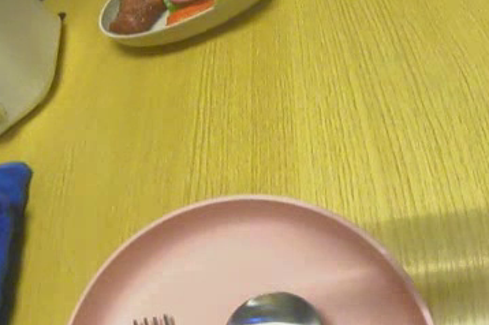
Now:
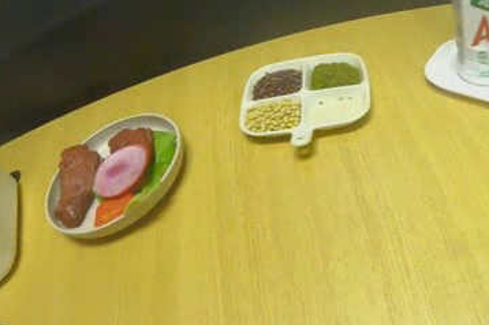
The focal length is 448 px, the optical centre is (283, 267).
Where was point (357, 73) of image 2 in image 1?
out of view
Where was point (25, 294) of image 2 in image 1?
[61, 119]
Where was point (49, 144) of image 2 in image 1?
out of view
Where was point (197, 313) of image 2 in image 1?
[323, 114]
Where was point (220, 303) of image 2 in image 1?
[359, 102]
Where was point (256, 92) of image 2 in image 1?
out of view
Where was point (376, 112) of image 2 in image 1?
out of view
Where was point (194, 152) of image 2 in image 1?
out of view
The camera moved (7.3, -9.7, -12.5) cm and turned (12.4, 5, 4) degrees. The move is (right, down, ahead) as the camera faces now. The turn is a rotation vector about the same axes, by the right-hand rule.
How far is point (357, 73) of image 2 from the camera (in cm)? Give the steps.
Match in image 1: out of view, so can't triangulate
Depth ~ 53.2 cm
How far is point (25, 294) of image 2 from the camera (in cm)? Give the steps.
Match in image 1: (61, 119)
Lens distortion: too large to triangulate
Depth ~ 48.3 cm
